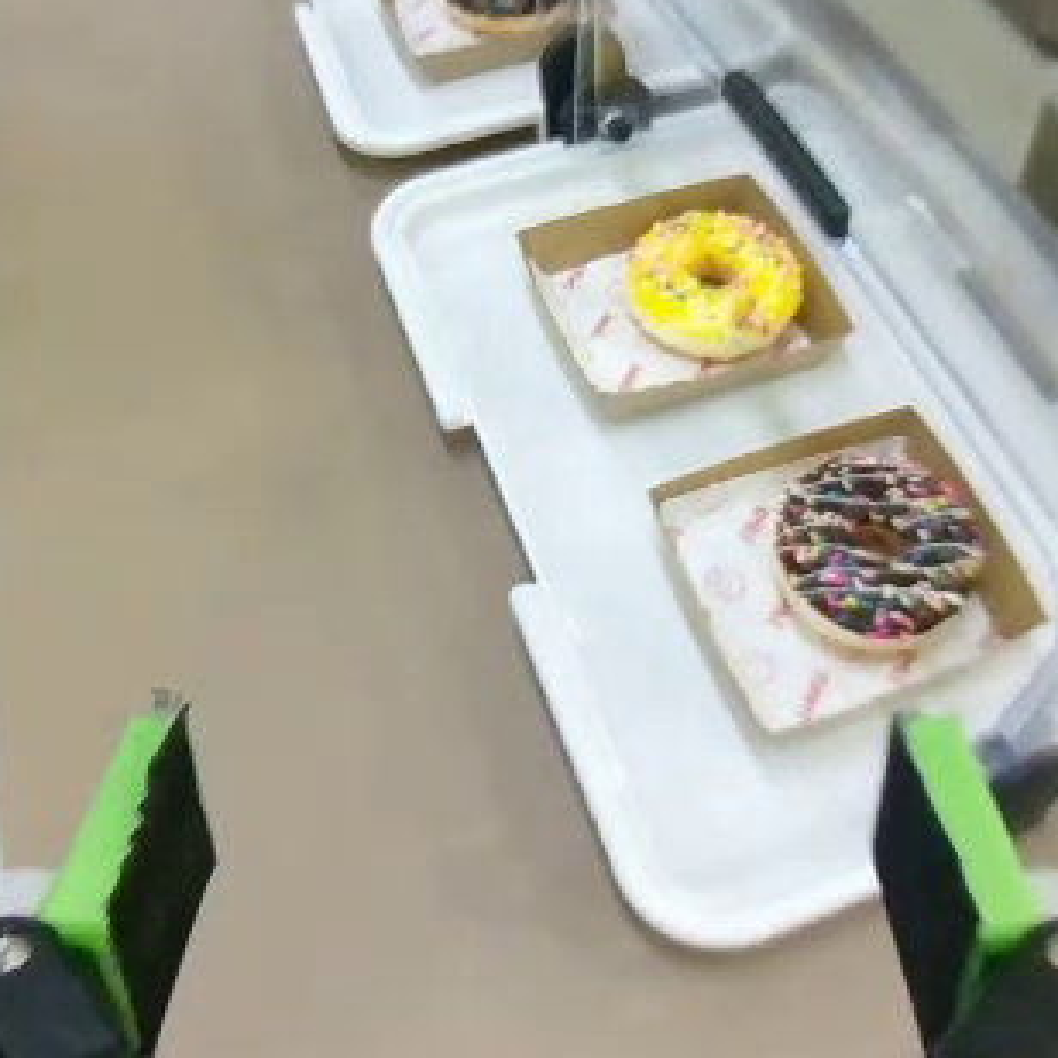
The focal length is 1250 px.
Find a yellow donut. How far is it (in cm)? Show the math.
Position in the image: (712, 283)
Endpoints: (630, 285), (802, 285)
Size in the image = 802 - 630 = 172 px
True size ≈ 9.0 cm
Depth = focal length × true size / size in the image = 1250 × 9.0 / 172 = 65.4 cm
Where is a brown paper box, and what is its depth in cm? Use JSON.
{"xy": [606, 231], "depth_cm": 68.6}
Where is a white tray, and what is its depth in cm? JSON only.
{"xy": [736, 833], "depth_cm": 48.3}
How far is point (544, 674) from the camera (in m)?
0.520
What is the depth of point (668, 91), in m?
0.757
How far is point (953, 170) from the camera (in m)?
0.480
